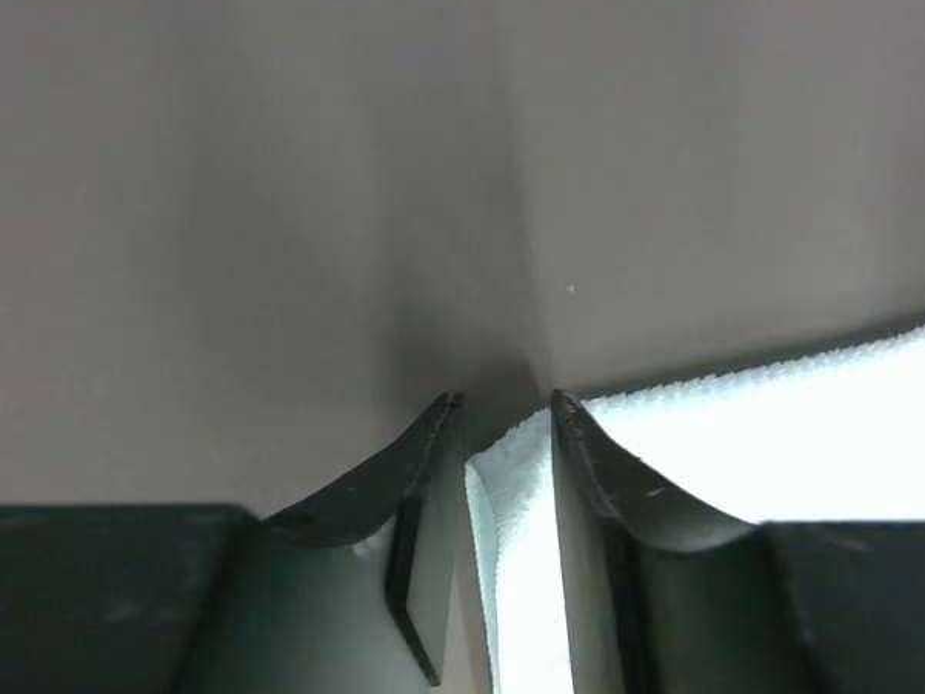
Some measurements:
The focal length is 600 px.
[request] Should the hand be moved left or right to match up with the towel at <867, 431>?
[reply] Right.
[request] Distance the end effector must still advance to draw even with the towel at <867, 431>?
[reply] Around 17 millimetres.
